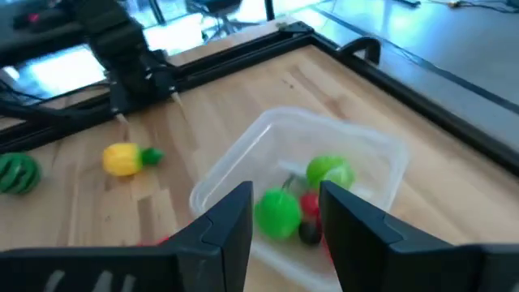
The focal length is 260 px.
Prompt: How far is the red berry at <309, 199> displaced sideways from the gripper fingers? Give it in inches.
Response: 1.5 in to the right.

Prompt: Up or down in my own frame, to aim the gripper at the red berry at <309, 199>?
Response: Down.

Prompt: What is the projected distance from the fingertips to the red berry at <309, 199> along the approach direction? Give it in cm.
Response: 15.2 cm.

